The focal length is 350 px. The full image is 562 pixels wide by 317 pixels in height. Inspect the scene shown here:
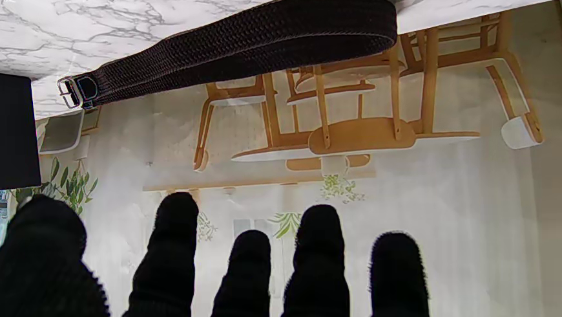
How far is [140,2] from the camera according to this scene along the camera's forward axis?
0.276 metres

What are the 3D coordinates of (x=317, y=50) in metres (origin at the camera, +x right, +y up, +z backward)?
(0.035, 0.111, -0.385)

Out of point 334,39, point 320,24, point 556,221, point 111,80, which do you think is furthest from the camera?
point 556,221

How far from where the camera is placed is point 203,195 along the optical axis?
2.371ft

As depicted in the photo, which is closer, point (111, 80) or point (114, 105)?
point (111, 80)

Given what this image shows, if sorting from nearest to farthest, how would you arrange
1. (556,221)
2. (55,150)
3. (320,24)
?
(320,24) → (556,221) → (55,150)

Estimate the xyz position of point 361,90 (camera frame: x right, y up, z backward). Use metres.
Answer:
(0.140, 0.121, -0.674)

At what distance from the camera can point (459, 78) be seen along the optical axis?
64.8 centimetres

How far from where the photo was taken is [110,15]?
0.955ft

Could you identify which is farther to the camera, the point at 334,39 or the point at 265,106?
the point at 265,106

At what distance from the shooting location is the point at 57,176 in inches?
34.91

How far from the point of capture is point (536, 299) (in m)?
0.589

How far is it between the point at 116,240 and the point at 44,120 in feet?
1.471

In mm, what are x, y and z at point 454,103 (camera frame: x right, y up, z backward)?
(282, 89, -645)

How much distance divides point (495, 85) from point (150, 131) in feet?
2.171

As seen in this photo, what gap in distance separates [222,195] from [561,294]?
1.851 ft

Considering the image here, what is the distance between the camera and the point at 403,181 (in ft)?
2.121

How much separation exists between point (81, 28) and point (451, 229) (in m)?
0.605

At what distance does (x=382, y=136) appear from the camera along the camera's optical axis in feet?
2.170

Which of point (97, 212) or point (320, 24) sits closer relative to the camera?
point (320, 24)

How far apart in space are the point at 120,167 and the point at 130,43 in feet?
1.711

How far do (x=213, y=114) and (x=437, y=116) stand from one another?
0.416 metres

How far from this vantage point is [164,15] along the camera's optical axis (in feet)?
0.999
